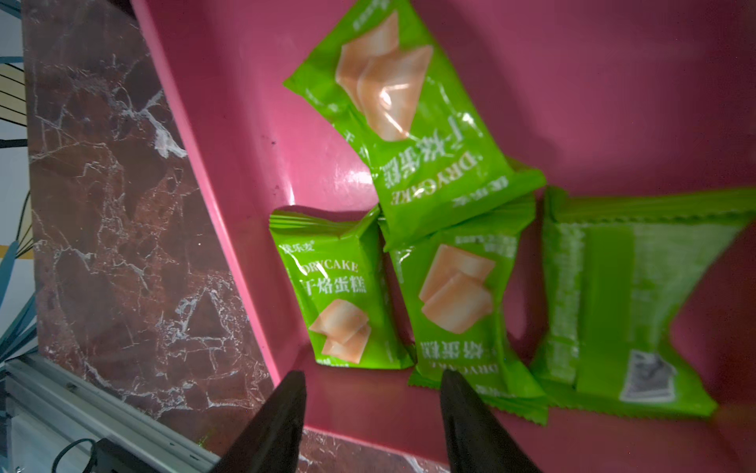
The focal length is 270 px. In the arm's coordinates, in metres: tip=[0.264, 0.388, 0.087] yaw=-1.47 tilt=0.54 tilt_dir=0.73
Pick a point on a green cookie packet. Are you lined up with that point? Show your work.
Green cookie packet: at (329, 253)
Going straight down, the gripper lands at: (392, 351)
Error right in the picture ~ -0.022 m
Error up in the picture ~ 0.042 m
Picture right, in the arm's axes = (cos(yaw), sin(yaw)) = (cos(-1.47), sin(-1.47)) = (0.101, -0.995)
Picture up, in the arm's axes = (-sin(yaw), cos(yaw)) = (0.995, 0.101)
Move = error right * picture right + error up * picture up = -0.022 * (0.101, -0.995) + 0.042 * (0.995, 0.101) = (0.040, 0.026) m
Goal = tip + move = (0.264, 0.388) + (0.040, 0.026) = (0.304, 0.414) m
Distance to move = sqrt(0.040**2 + 0.026**2) = 0.048 m
Lined up (within 0.02 m)? 0.048 >= 0.02, so no
